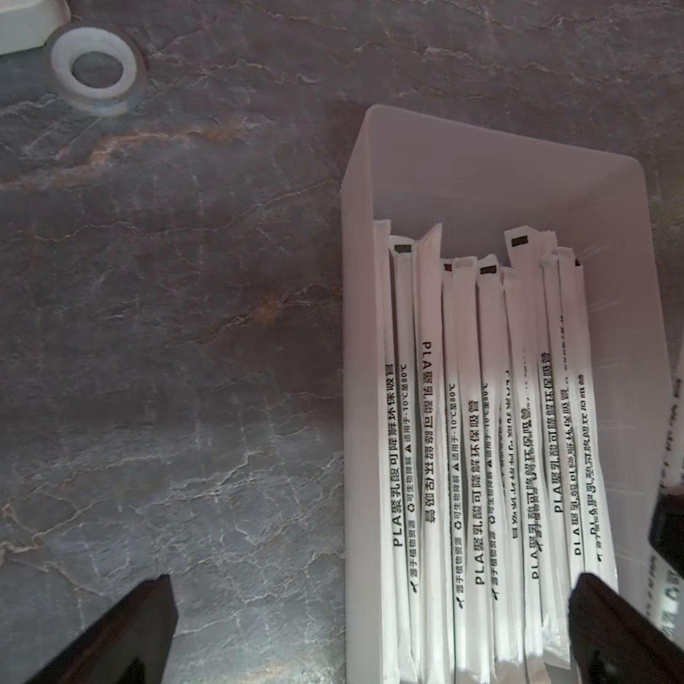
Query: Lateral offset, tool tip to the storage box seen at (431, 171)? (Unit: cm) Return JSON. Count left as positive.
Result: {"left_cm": -3.9}
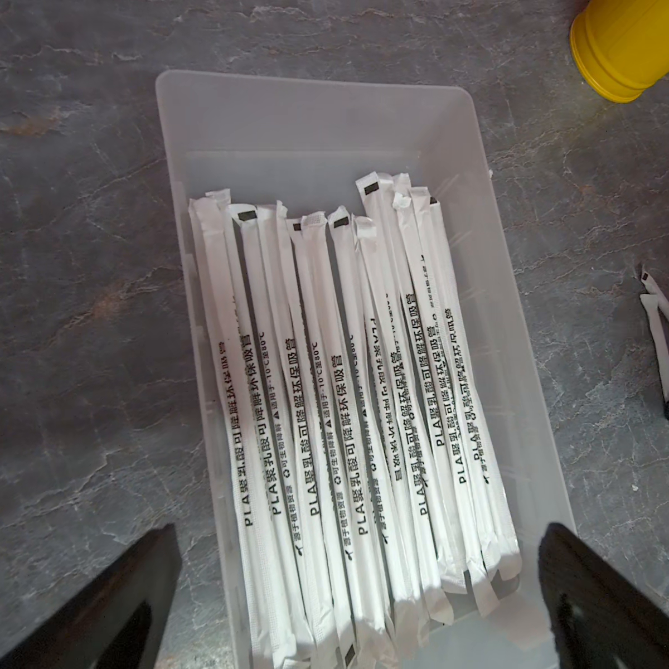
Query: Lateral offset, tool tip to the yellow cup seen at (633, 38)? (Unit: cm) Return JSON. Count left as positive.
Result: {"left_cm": -23.0}
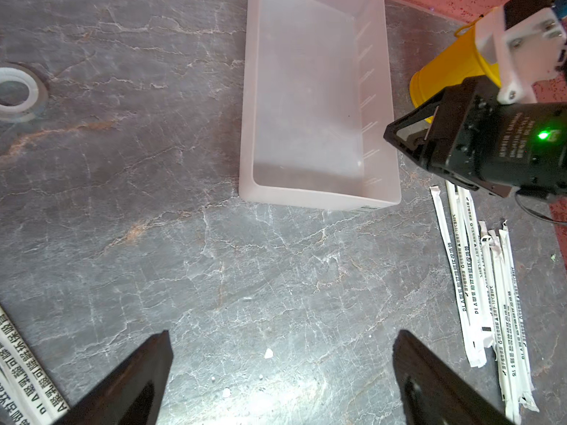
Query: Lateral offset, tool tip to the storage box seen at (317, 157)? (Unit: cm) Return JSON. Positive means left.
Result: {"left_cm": -4.8}
